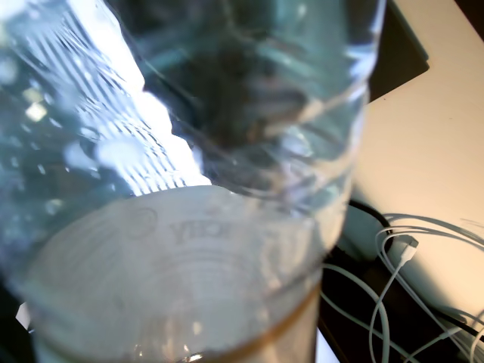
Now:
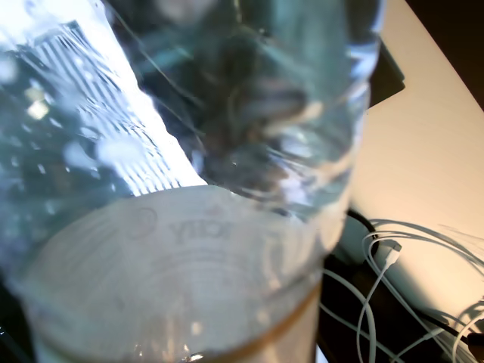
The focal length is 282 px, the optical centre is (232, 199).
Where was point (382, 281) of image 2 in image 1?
[396, 279]
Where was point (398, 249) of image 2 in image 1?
[415, 246]
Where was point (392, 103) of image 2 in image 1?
[414, 86]
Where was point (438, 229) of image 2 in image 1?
[460, 224]
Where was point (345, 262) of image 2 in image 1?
[355, 258]
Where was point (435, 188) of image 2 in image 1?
[458, 180]
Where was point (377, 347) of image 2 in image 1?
[391, 346]
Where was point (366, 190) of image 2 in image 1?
[381, 182]
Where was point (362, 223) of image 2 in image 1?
[375, 218]
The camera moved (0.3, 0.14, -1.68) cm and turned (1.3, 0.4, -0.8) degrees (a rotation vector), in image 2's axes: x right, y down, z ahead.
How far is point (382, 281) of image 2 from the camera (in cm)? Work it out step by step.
Same point in image 1: (396, 279)
Lens distortion: small
Without the rotation = (396, 279) rotated by (-1.3, -0.4, 0.8) degrees = (393, 288)
Parallax in x = 393 - 382 = 11 px
Pixels from centre = 393 - 232 = 161 px
Depth = (focal length * move right - pixels from centre * move ahead) / parallax = (282 * 0.3 - 161 * (-1.68)) / 11 = (84.6 - (-270.48)) / 11 = 355.08 / 11 = 32.3 cm
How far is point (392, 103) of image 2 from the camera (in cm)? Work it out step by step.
Same point in image 1: (414, 86)
Lens distortion: small
Without the rotation = (414, 86) rotated by (-1.3, -0.4, 0.8) degrees = (411, 96)
Parallax in x = 411 - 392 = 19 px
Pixels from centre = 411 - 232 = 179 px
Depth = (focal length * move right - pixels from centre * move ahead) / parallax = (282 * 0.3 - 179 * (-1.68)) / 19 = (84.6 - (-300.72)) / 19 = 385.32 / 19 = 20.3 cm
